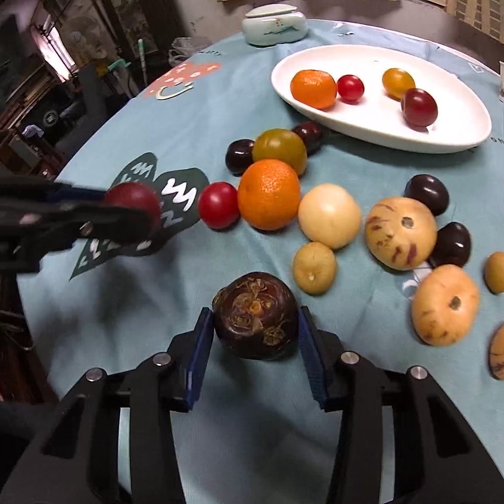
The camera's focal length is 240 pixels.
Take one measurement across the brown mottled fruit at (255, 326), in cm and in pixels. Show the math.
Actual size ≈ 4.6 cm
Endpoints: (253, 272), (257, 360)
Apparent size = sqrt((257 - 253)^2 + (360 - 272)^2) = 88 px
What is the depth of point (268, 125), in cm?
20.8
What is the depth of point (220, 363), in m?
0.13
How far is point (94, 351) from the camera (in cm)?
14.6
